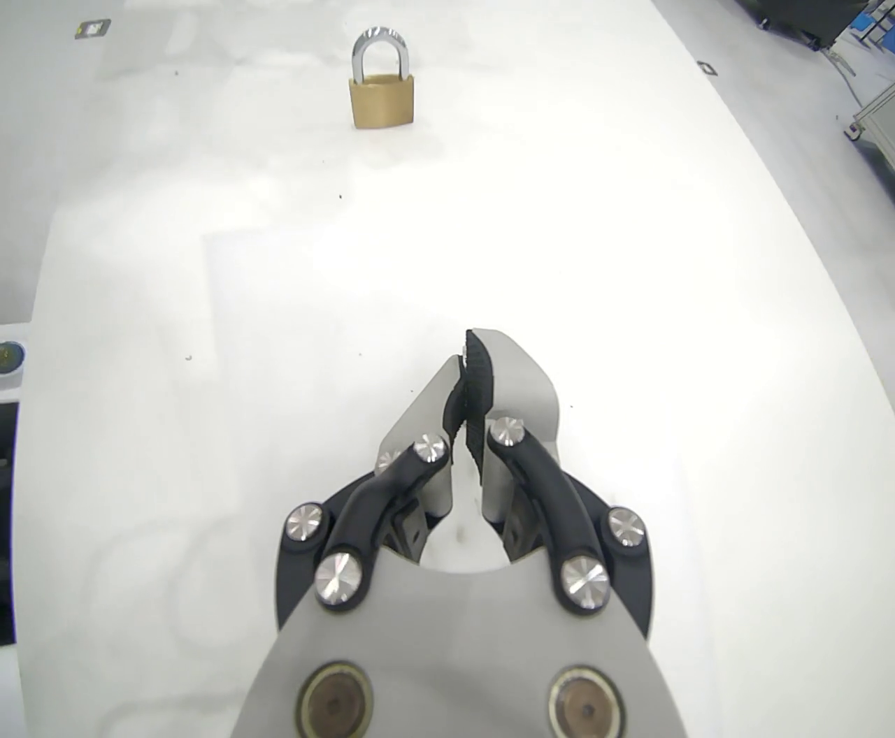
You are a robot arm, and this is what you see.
estimated width of the padlock (inches): 1.7
